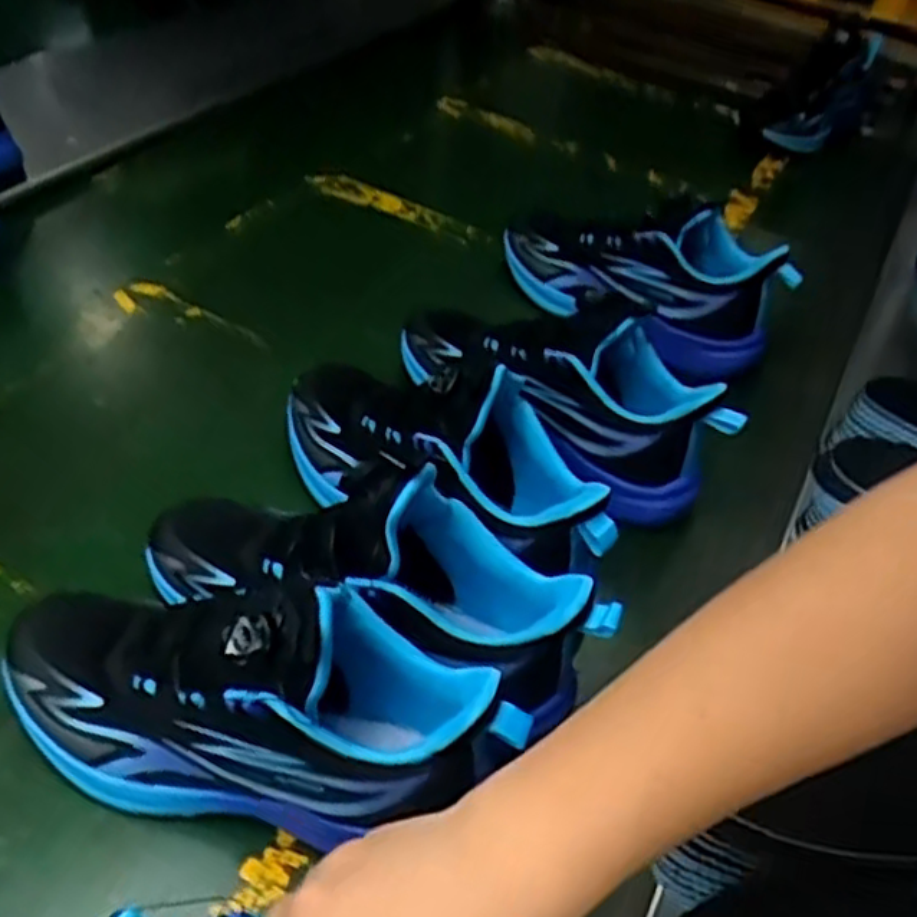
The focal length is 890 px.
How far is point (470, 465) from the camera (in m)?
0.551
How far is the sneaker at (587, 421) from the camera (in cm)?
68.9
